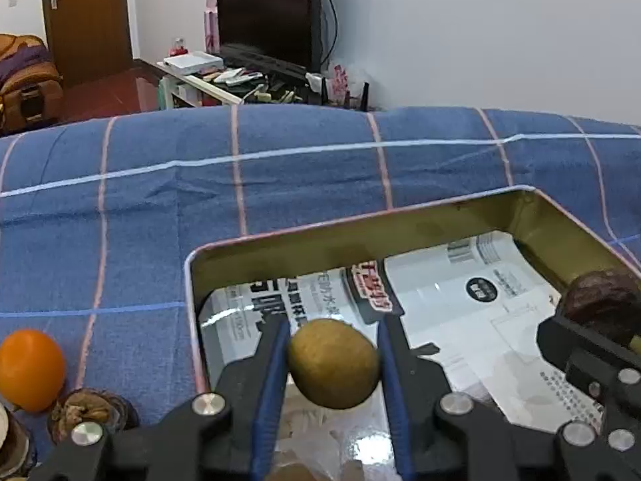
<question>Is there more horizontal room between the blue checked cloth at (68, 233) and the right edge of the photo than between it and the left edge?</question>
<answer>yes</answer>
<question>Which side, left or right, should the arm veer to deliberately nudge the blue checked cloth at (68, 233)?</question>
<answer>left</answer>
